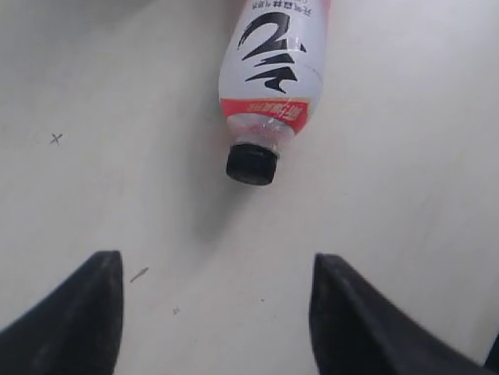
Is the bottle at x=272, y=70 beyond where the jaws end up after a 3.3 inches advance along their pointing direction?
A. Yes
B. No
A.
